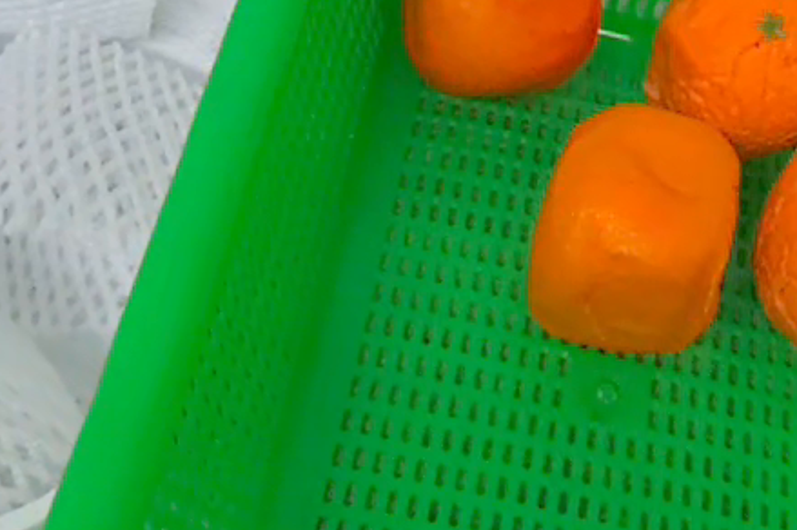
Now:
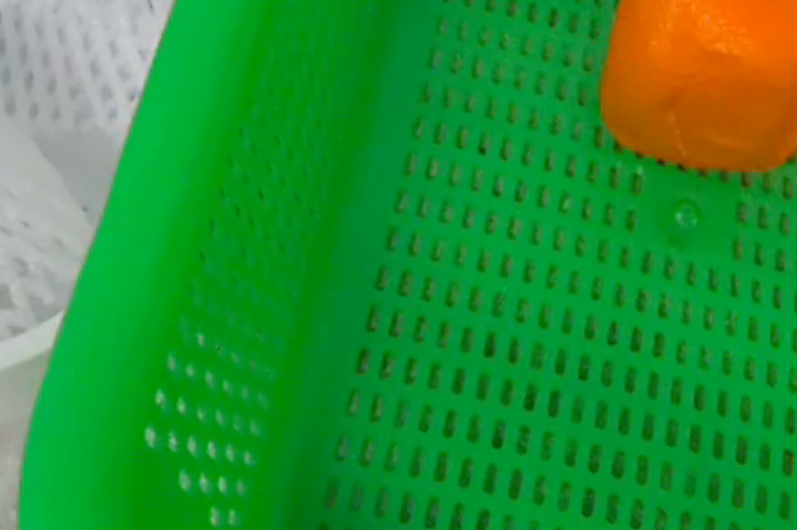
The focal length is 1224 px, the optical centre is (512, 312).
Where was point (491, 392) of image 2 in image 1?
out of view
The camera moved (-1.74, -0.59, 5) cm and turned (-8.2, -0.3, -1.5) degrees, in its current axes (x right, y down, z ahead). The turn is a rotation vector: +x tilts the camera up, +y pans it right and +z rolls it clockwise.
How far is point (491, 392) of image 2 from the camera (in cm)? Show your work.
Match in image 1: out of view, so can't triangulate
Depth by eye ≈ 33.4 cm
